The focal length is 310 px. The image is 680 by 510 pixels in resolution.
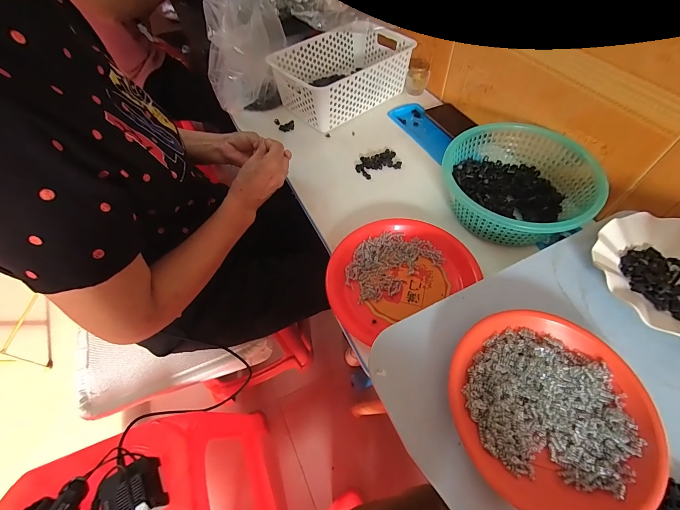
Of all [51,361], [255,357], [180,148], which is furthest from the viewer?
[51,361]

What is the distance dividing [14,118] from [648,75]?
682mm

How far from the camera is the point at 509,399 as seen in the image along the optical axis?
1.060 feet

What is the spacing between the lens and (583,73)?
468 mm

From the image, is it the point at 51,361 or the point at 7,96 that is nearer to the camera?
the point at 7,96

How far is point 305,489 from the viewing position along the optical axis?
84.7 centimetres

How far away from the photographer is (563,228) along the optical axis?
0.44 metres

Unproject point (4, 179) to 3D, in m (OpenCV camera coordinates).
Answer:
(-0.267, -0.060, 0.250)

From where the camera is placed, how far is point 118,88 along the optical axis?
39.6cm

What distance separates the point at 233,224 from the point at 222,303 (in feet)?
0.55

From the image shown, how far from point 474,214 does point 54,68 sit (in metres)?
0.53

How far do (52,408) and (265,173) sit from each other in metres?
1.14

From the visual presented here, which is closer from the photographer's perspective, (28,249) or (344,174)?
(28,249)

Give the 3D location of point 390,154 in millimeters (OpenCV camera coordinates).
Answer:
(105, -210, 656)

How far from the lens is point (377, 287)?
0.48 metres

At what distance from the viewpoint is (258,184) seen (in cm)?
48.6

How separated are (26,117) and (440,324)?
436mm

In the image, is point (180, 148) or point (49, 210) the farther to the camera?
point (180, 148)

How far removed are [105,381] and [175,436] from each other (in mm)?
198

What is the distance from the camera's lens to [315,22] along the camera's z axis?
753 millimetres

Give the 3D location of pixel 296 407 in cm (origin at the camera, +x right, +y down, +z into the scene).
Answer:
(-13.3, 46.1, 95.5)

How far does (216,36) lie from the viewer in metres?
0.60

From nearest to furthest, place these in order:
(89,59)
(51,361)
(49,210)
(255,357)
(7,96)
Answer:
(7,96) < (49,210) < (89,59) < (255,357) < (51,361)
